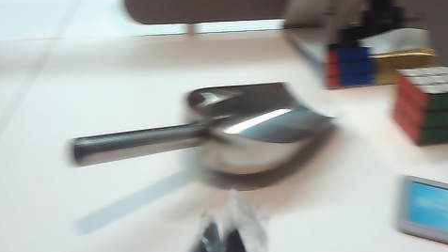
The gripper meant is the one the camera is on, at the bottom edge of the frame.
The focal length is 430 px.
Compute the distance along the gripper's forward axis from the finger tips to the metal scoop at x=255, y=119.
11.5 in
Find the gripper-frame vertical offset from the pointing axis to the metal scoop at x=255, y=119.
down 6.9 in
